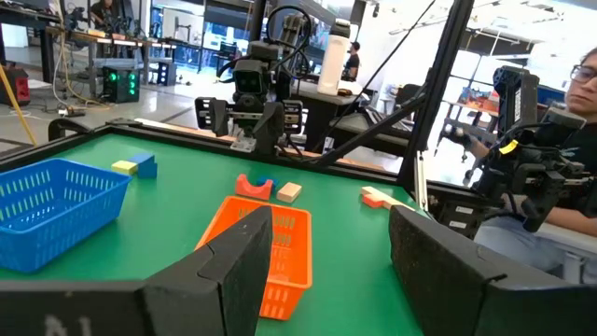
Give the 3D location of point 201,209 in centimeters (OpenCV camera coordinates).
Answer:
(-15.3, 6.0, 46.6)

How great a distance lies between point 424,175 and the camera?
699mm

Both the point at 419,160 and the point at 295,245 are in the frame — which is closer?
the point at 295,245

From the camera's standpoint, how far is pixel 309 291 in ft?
1.132

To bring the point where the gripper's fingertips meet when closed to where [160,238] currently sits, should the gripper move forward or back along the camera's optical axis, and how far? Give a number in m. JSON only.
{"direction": "forward", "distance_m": 0.271}

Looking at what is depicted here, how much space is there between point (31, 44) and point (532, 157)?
5.319 meters

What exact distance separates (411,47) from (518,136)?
366.0cm

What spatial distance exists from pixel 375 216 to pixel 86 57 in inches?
187.43

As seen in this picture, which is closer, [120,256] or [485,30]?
[120,256]

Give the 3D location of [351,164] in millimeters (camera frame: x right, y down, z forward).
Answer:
(132, -16, 799)

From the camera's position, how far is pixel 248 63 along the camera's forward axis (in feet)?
1.635

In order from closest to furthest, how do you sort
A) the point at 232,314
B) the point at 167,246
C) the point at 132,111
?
1. the point at 232,314
2. the point at 167,246
3. the point at 132,111

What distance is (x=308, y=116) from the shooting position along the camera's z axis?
1.127 meters

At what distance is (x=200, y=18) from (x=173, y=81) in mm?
1036

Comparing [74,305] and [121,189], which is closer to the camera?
[74,305]

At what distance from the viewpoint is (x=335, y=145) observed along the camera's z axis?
3.659ft

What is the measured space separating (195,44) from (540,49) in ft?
15.053

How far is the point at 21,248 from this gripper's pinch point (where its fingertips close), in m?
0.313

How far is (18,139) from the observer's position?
2.560m

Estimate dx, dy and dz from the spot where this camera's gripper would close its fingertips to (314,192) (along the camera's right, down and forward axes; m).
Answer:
(0.018, 0.025, 0.504)

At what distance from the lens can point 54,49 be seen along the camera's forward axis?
12.251 ft

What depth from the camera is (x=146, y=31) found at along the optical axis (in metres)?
4.306

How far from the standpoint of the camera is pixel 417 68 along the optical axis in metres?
3.751

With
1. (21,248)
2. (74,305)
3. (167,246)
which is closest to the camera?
(74,305)

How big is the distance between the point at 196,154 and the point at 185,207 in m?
0.250

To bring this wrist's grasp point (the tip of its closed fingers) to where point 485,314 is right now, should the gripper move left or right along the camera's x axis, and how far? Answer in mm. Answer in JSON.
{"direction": "right", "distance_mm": 26}

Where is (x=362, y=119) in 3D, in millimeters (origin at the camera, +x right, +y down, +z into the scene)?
(252, -214, 1246)
